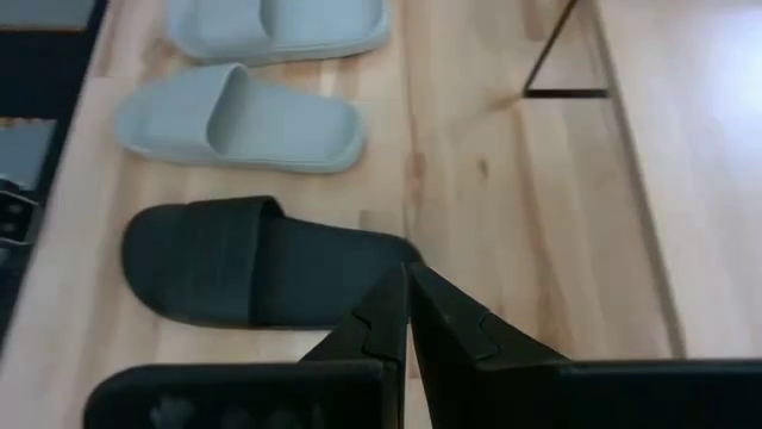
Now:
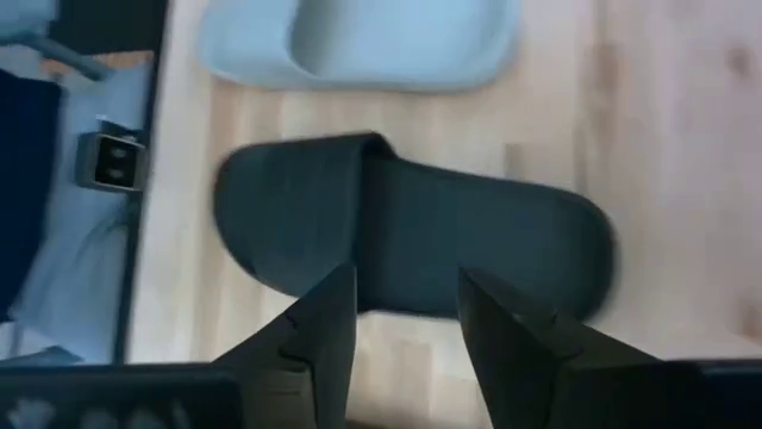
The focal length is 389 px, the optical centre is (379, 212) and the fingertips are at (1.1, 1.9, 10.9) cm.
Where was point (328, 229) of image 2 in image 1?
[235, 264]
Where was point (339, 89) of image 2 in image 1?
[237, 167]
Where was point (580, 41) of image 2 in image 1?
[403, 150]
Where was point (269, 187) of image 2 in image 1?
[183, 236]
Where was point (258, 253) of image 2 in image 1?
[169, 289]
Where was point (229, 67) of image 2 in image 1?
[147, 144]
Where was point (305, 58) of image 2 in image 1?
[215, 142]
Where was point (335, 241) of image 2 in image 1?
[240, 275]
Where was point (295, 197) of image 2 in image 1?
[207, 242]
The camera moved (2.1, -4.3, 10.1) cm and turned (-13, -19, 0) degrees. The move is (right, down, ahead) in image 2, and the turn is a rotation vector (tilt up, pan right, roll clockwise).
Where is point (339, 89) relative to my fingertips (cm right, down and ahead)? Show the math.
Same point in image 1: (237, 167)
Lens distortion: small
Without the rotation = (237, 167) rotated by (13, 19, 0) degrees = (369, 79)
Parallax in x = 369 - 339 = 30 px
Pixels from centre = 369 - 379 = -10 px
Depth = (focal length * move right - pixels from centre * move ahead) / parallax = (389 * 2.1 - (-10) * 10.1) / 30 = (816.9 - (-101)) / 30 = 917.9 / 30 = 30.6 cm
Right of the camera = (x - centre x) * depth / focal length = (339 - 379) * 30.6 / 389 = -3.1 cm
Down from the camera = (y - centre y) * depth / focal length = (89 - 212) * 30.6 / 389 = -9.7 cm
From the fingertips = (right, down, depth) - fingertips = (-3.1, -9.7, 30.6) - (1.1, 1.9, 10.9) = (-4.2, -11.6, 19.7) cm
If I closed now, would that point be between the fingertips? no
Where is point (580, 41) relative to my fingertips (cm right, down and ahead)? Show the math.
Same point in image 1: (403, 150)
Lens distortion: small, but there's too little parallax to triangulate reliably
Depth by eye ~ 25.0 cm
Right of the camera ~ 13.1 cm
Down from the camera ~ -11.2 cm
From the fingertips = (right, down, depth) - fingertips = (13.1, -11.2, 25.0) - (1.1, 1.9, 10.9) = (12.0, -13.1, 14.1) cm
If I closed now, would that point be between the fingertips? no
